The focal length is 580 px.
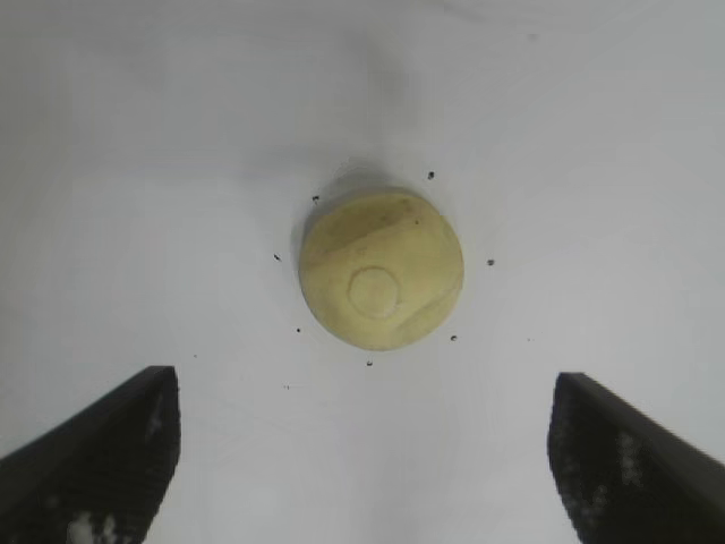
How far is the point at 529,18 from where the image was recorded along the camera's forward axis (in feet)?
0.737

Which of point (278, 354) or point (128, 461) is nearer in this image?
point (128, 461)

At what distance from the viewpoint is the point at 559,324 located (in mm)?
245

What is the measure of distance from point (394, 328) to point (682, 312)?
0.125 m

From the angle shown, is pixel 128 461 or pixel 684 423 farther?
pixel 684 423

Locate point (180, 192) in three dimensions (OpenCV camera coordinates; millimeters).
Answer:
(-76, -28, 239)

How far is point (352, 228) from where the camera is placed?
0.709ft

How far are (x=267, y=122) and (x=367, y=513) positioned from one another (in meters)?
0.177

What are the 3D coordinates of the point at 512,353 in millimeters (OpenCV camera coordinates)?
(62, 40, 248)

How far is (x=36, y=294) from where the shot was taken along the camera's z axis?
0.817ft

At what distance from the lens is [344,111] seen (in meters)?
0.231

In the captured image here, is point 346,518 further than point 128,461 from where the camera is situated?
Yes

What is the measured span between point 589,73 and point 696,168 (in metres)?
0.057

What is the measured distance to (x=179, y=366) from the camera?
0.253 m

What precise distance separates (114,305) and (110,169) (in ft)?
0.188

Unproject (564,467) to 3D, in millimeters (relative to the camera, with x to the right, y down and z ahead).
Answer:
(39, 41, 114)

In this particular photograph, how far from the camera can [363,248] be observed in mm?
207

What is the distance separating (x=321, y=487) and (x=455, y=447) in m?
0.063

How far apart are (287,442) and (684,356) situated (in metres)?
0.174

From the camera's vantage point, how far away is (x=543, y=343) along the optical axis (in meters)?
0.247

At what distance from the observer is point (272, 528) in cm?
26.6
